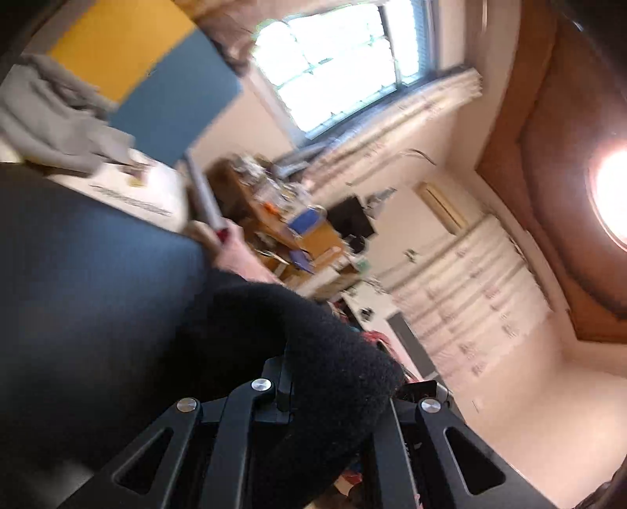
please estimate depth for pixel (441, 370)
The depth is 245.1 centimeters.
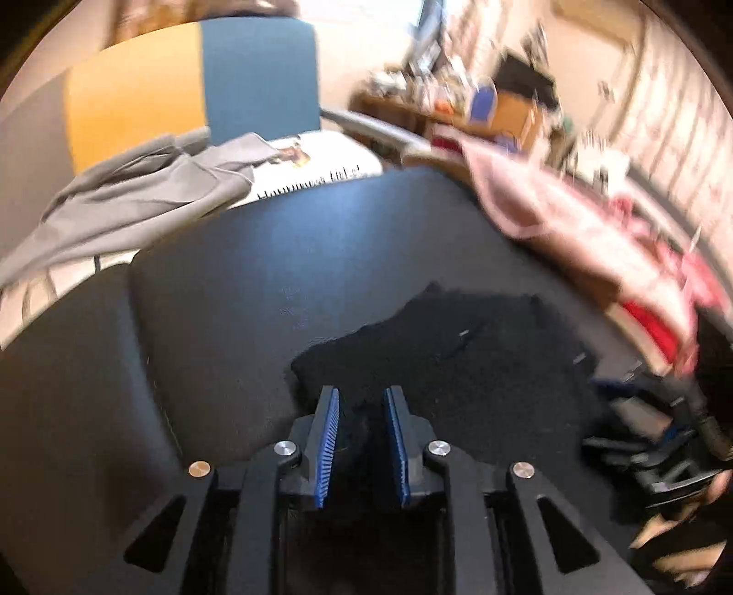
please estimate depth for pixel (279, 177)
The depth is 52.4 centimeters.
